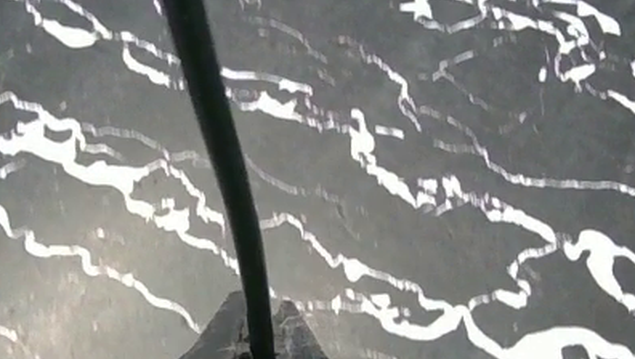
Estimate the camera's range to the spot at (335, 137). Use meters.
0.286
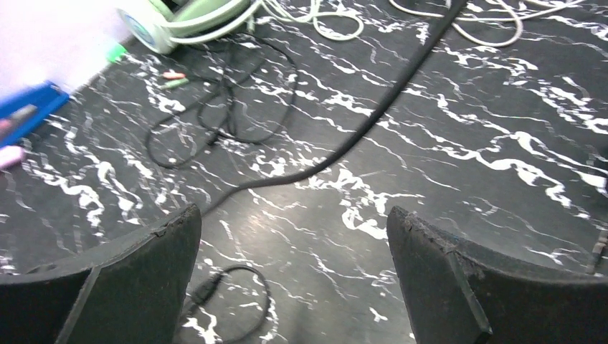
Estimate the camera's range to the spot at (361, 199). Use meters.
0.350
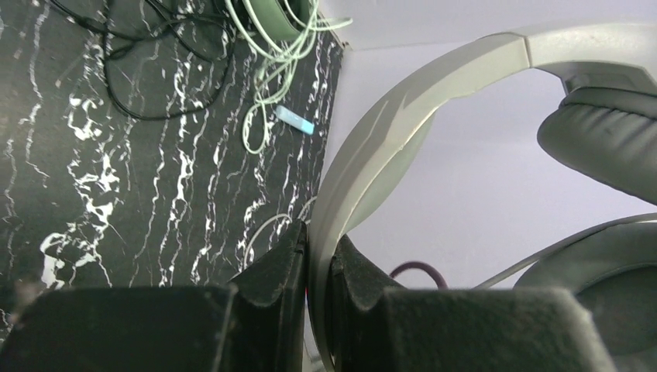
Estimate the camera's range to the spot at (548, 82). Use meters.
0.686
